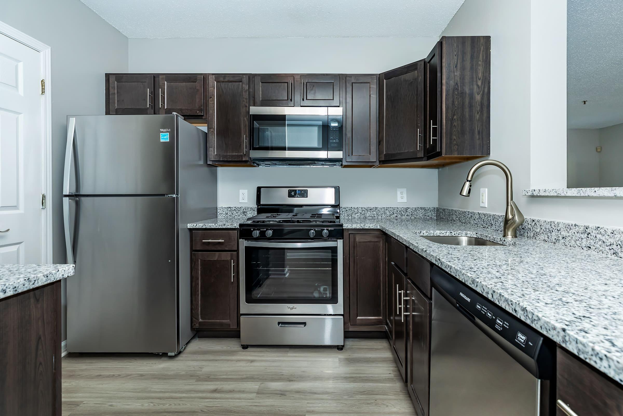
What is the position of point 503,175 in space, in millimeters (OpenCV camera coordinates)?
(1133, -192, 1813)

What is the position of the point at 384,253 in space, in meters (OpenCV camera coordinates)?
(0.55, 0.34, 2.30)

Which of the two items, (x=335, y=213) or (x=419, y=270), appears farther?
(x=335, y=213)

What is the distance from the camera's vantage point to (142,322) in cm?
212

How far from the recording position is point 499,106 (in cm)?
184

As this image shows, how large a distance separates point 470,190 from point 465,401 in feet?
3.14

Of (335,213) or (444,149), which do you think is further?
(335,213)

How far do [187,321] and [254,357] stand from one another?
0.56m

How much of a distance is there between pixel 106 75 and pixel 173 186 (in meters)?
1.28

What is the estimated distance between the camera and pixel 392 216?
2.87 m

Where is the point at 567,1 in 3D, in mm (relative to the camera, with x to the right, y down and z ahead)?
(1455, -1174, 1746)

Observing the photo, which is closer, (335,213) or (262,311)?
(262,311)

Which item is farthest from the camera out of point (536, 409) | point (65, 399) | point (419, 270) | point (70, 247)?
point (70, 247)

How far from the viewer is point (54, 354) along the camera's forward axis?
0.92 meters

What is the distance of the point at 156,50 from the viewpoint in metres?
2.86

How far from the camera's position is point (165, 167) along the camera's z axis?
2.07 meters

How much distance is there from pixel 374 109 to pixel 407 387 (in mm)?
1972

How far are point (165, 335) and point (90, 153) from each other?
4.38 feet

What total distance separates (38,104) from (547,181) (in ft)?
9.98

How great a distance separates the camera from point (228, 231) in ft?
7.56

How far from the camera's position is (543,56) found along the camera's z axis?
1533mm

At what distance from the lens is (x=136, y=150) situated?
207 cm

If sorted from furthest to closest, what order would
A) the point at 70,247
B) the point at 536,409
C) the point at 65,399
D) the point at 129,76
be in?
the point at 129,76, the point at 70,247, the point at 65,399, the point at 536,409
